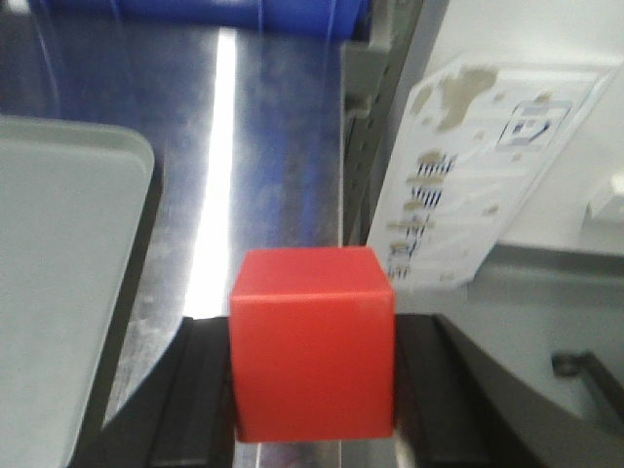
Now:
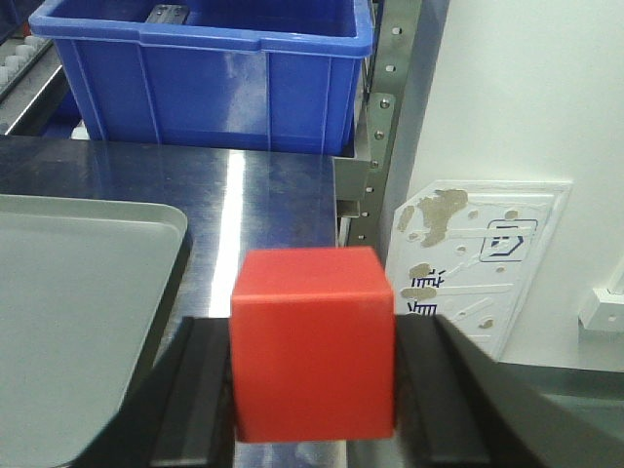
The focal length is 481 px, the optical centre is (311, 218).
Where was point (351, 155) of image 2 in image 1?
[366, 38]
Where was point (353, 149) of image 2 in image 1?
[369, 29]
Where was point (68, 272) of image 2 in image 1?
[6, 227]
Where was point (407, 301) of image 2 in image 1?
[411, 188]
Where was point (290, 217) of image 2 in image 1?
[285, 143]
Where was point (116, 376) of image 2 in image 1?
[71, 381]
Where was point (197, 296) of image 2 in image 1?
[171, 264]
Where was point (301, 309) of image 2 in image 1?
moved
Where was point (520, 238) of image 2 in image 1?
[546, 123]
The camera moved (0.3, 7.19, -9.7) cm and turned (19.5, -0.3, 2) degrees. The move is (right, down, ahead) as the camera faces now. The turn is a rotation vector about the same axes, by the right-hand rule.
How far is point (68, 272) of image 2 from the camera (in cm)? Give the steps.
Match in image 1: (6, 227)
Lens distortion: small
Without the rotation = (6, 227) rotated by (-19.5, 0.3, -2) degrees = (-9, 410)
Disparity in y = 410 − 272 = 138 px
Pixels from centre = 410 − 218 = 192 px
Depth = (focal length × move down − pixels from centre × move ahead) ÷ disparity = (481 × 7.19 − 192 × (-9.7)) ÷ 138 = (3458.39 − (-1862.4)) ÷ 138 = 5320.79 ÷ 138 = 38.6 cm
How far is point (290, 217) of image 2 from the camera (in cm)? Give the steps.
Match in image 1: (285, 143)
Lens distortion: small
Without the rotation = (285, 143) rotated by (-19.5, 0.3, -2) degrees = (288, 309)
Disparity in y = 309 − 217 = 92 px
Pixels from centre = 309 − 218 = 91 px
Depth = (focal length × move down − pixels from centre × move ahead) ÷ disparity = (481 × 7.19 − 91 × (-9.7)) ÷ 92 = (3458.39 − (-882.7)) ÷ 92 = 4341.09 ÷ 92 = 47.2 cm
